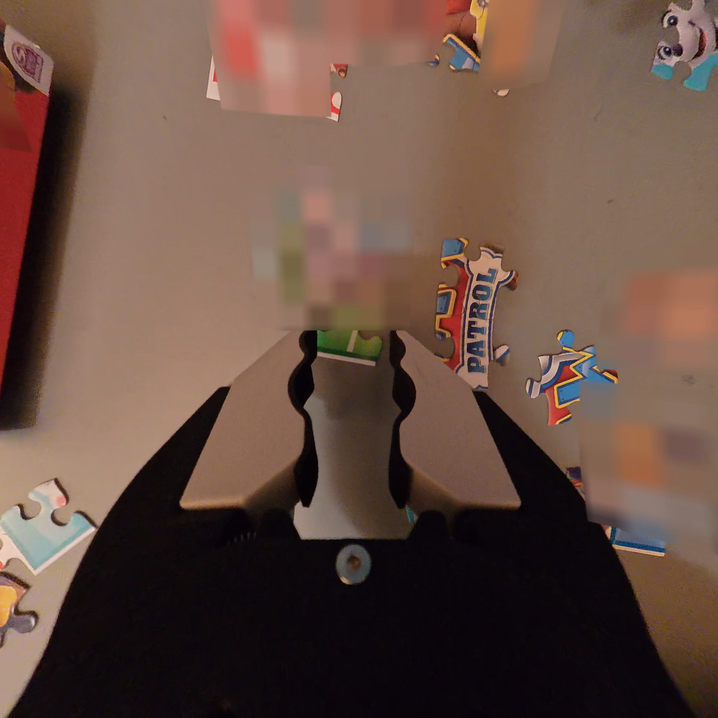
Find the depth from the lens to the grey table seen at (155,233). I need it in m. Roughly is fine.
Approx. 0.15 metres

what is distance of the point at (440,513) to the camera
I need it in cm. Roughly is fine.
Approx. 6 centimetres

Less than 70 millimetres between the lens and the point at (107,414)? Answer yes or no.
No

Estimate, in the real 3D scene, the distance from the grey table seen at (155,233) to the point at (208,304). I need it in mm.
Approx. 44 millimetres

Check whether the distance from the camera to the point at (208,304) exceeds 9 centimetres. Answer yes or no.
Yes

